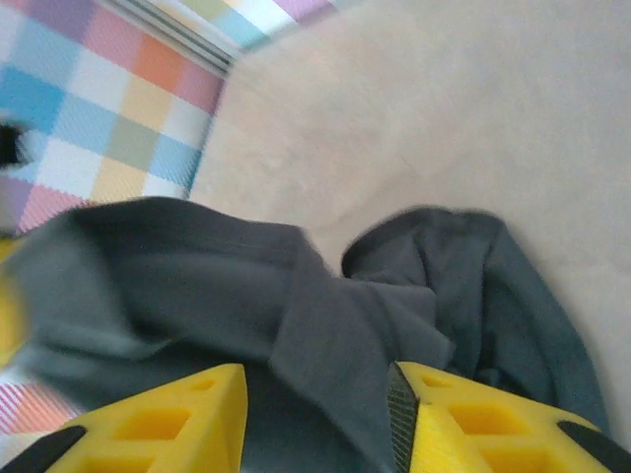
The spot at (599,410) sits 9.0 inches from the camera.
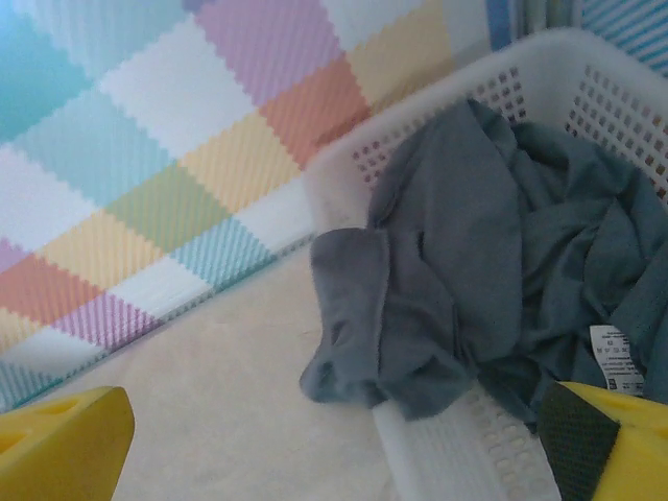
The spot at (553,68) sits 13.2 inches from the camera.
